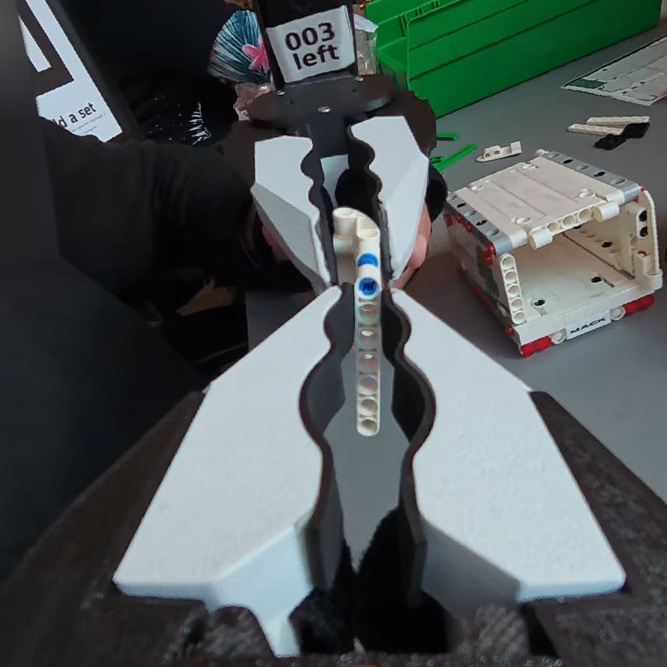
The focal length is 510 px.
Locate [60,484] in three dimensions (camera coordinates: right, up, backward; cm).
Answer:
(-13.3, -7.5, -26.2)

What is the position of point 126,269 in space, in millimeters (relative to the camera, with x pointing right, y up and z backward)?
(-155, 49, -406)

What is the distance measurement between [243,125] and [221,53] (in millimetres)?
708

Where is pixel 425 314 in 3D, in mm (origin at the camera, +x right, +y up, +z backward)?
(22, 4, -118)

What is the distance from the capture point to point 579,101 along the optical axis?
1.540 ft

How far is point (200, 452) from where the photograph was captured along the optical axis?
8.4 centimetres

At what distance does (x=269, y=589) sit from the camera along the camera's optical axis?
0.068 meters

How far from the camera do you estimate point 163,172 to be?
16.26 inches

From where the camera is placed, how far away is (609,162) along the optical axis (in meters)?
0.369

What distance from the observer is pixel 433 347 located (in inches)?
4.17

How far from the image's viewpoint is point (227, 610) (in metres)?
0.061

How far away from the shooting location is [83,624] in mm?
61

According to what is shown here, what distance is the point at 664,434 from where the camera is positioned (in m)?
0.200
